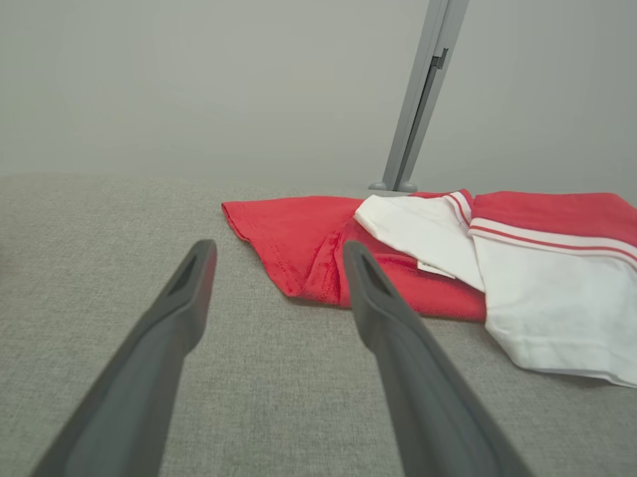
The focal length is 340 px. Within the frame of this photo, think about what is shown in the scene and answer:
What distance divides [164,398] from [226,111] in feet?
2.072

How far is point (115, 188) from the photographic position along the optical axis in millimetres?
344

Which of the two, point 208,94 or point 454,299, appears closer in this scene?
point 454,299

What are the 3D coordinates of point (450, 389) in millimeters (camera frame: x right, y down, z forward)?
(23, 27, 62)

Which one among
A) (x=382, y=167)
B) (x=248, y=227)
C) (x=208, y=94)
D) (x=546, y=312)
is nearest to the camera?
(x=546, y=312)

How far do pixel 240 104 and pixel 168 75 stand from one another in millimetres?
138

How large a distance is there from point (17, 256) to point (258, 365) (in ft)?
0.697

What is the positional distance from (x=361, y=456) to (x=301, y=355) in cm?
5.8

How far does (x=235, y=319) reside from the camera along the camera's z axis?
0.212m

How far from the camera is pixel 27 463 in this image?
0.443 ft

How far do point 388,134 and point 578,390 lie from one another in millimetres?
545

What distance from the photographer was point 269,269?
0.815 ft

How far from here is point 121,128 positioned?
622mm

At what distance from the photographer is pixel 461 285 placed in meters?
0.246

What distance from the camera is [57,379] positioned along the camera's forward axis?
166 mm

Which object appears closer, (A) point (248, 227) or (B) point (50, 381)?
(B) point (50, 381)

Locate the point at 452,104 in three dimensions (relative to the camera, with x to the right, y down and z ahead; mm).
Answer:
(254, -255, 648)

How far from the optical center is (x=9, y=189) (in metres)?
0.325

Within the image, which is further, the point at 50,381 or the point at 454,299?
the point at 454,299

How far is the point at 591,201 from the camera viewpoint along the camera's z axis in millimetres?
278

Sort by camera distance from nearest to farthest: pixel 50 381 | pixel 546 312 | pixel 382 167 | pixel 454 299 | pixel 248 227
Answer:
pixel 50 381 → pixel 546 312 → pixel 454 299 → pixel 248 227 → pixel 382 167

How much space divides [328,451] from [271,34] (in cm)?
59.7

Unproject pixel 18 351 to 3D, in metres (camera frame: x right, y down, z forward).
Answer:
(-0.172, 0.066, 0.174)
